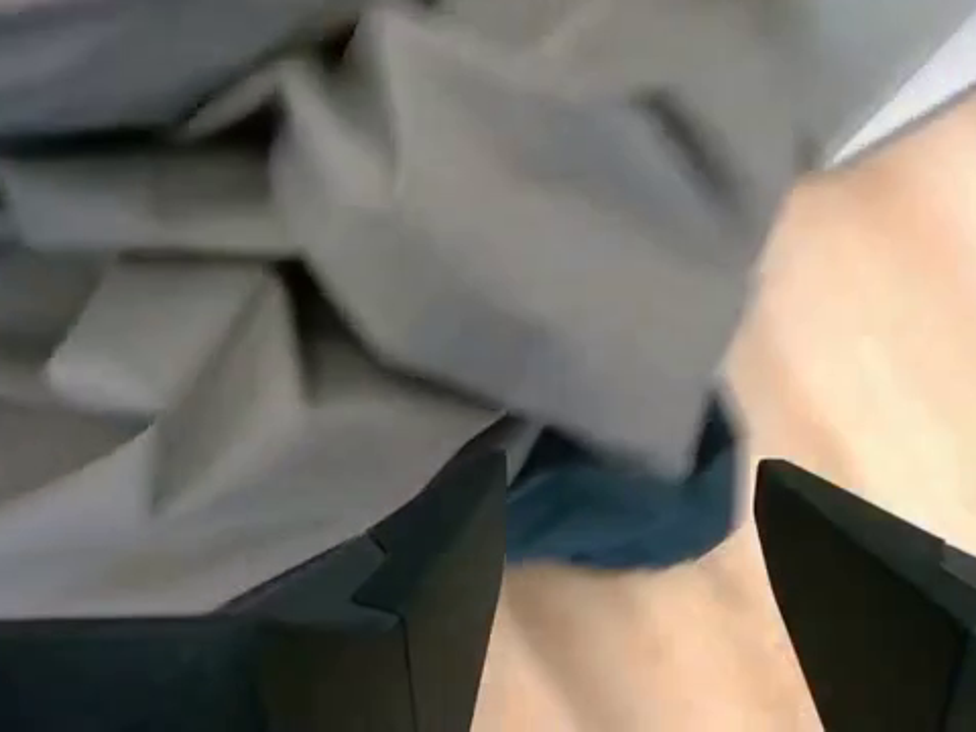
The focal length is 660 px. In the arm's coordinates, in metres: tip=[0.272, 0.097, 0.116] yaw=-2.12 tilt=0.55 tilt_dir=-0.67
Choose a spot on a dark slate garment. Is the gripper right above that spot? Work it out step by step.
Dark slate garment: at (621, 507)
Spot straight below the gripper: (585, 486)
Offset right in the picture ≈ 0.012 m
Offset up in the picture ≈ -0.007 m
Picture right, in the arm's axes = (cos(yaw), sin(yaw)) = (cos(-2.12), sin(-2.12)) = (-0.522, -0.853)
Picture up, in the arm's axes = (-sin(yaw), cos(yaw)) = (0.853, -0.522)
Move = offset right * picture right + offset up * picture up = 0.012 * (-0.522, -0.853) + (-0.007) * (0.853, -0.522) = (-0.012, -0.007) m
Target = tip + move = (0.272, 0.097) + (-0.012, -0.007) = (0.260, 0.090) m
Length of the move = sqrt((-0.012)^2 + (-0.007)^2) = 0.014 m
Lined up (within 0.02 m)? 0.014 < 0.02, so yes
